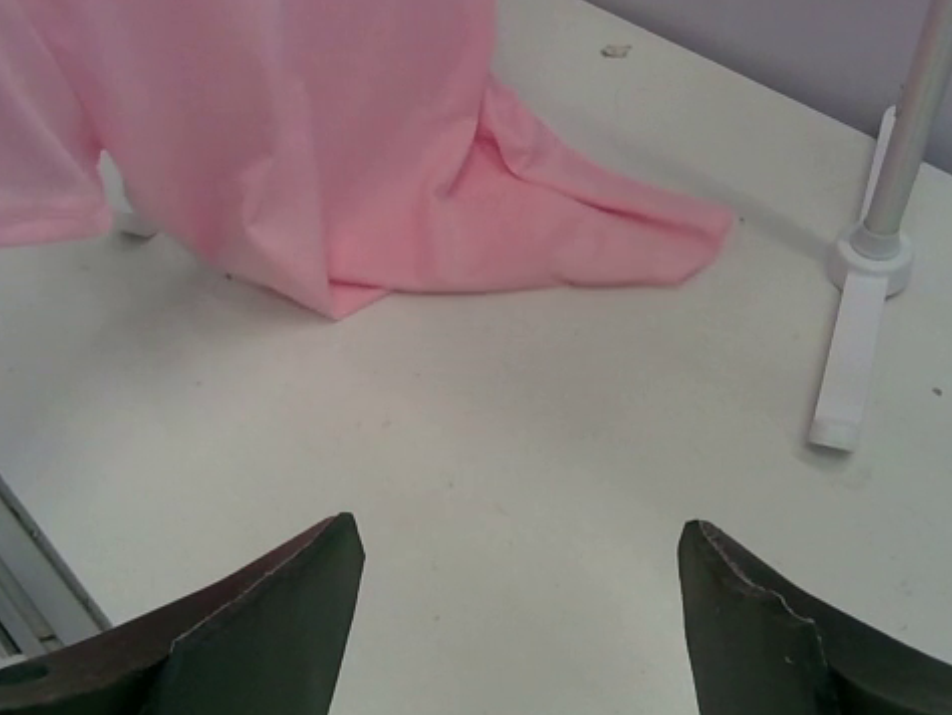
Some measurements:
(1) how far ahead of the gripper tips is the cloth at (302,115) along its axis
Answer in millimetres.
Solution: That'd be 390 millimetres.
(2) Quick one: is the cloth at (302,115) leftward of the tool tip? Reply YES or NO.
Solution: YES.
